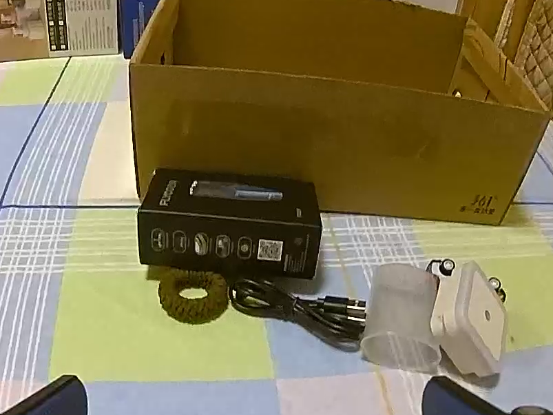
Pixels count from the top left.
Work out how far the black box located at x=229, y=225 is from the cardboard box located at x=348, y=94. Looks like 0.127 metres.
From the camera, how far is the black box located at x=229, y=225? About 0.348 metres from the camera.
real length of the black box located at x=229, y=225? Best guess, 0.125 metres.
